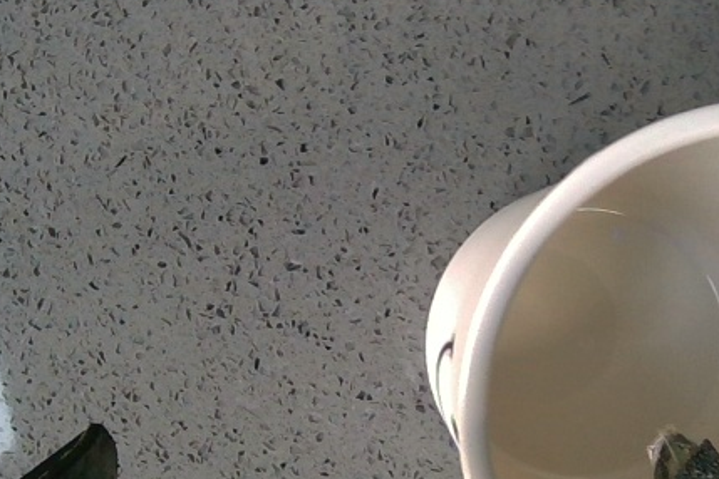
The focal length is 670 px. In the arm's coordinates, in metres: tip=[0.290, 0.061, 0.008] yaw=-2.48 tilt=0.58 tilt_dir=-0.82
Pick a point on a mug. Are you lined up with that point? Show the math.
Mug: at (674, 287)
Where the gripper would land: (366, 402)
Error right in the image ≈ 0.081 m
Error up in the image ≈ 0.033 m
Image right, in the arm's axes = (cos(yaw), sin(yaw)) = (cos(-2.48), sin(-2.48)) = (-0.789, -0.614)
Image up, in the arm's axes = (-sin(yaw), cos(yaw)) = (0.614, -0.789)
Move = error right × image right + error up × image up = 0.081 × (-0.789, -0.614) + 0.033 × (0.614, -0.789) = (-0.044, -0.076) m
New position = tip + move = (0.290, 0.061) + (-0.044, -0.076) = (0.246, -0.015) m
Length of the move = √((-0.044)² + (-0.076)²) = 0.088 m
Lined up (within 0.02 m)? 0.088 ≥ 0.02, so no
